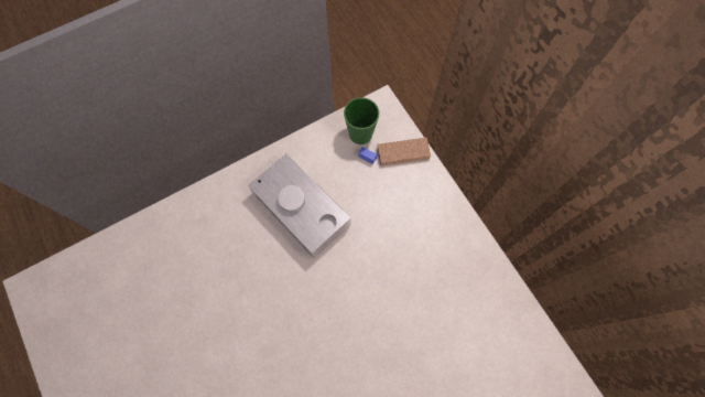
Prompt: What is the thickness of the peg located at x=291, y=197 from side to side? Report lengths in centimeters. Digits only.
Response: 5.4

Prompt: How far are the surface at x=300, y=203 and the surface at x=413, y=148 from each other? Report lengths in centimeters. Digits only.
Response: 29.2

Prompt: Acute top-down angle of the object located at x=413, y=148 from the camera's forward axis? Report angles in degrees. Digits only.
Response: 82

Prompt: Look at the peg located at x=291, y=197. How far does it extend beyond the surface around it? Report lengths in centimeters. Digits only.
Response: 2.0

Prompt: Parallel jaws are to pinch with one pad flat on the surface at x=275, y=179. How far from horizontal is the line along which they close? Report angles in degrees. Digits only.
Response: 90

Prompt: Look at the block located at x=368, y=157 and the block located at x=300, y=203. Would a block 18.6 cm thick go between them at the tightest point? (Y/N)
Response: N

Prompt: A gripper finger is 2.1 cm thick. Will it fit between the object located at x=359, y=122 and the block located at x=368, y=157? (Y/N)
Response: N

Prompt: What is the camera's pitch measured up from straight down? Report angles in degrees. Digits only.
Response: 19

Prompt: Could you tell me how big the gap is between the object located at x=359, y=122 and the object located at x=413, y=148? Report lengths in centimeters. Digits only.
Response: 2.1

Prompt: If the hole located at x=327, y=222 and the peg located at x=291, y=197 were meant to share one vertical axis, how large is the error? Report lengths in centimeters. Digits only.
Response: 8.9

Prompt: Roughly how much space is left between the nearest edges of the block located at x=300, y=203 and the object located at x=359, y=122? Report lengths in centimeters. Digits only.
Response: 13.4

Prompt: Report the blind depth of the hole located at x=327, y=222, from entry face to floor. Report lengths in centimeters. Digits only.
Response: 1.7

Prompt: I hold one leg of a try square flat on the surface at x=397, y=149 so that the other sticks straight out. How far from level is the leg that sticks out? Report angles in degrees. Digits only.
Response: 90

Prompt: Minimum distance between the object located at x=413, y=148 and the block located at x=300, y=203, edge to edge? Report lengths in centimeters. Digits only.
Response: 14.5

